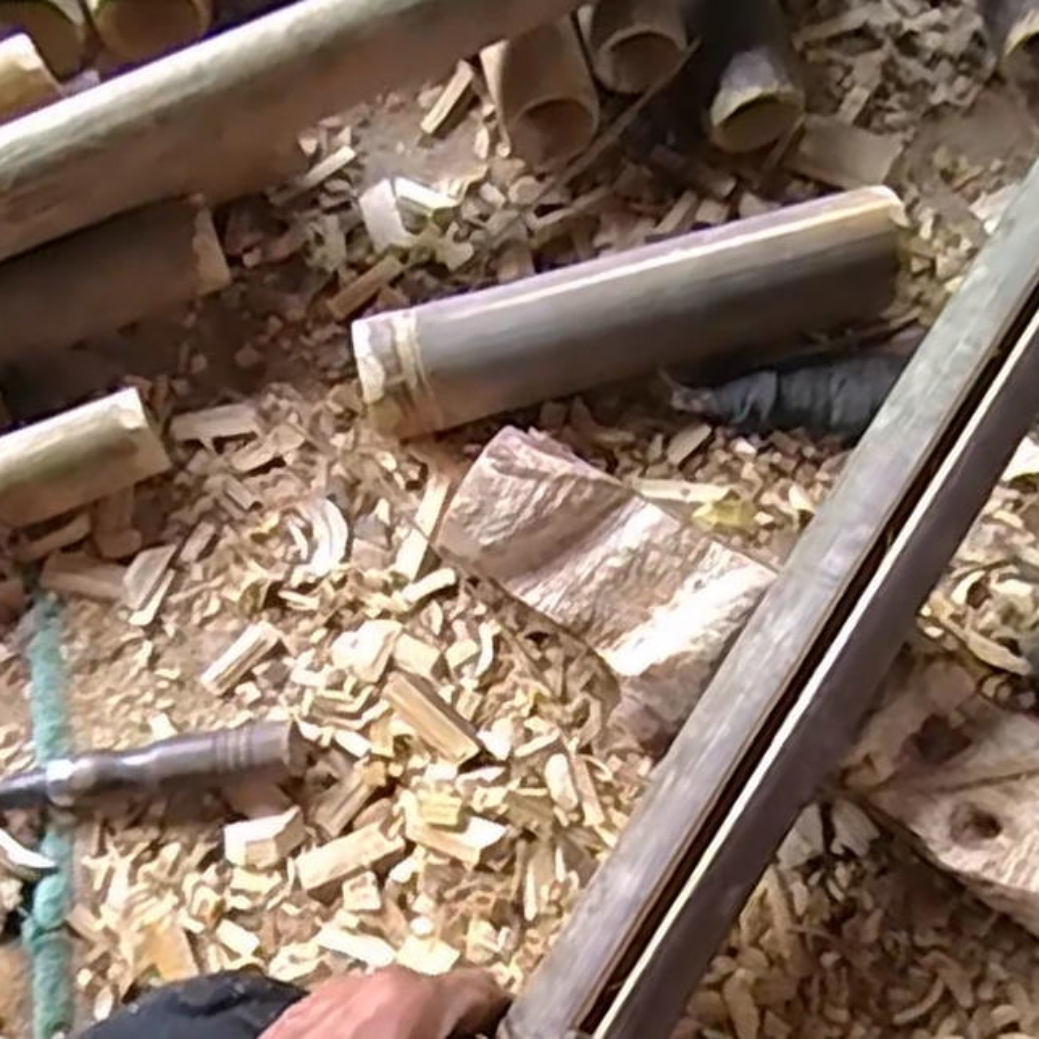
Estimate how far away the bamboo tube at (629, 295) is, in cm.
58.6
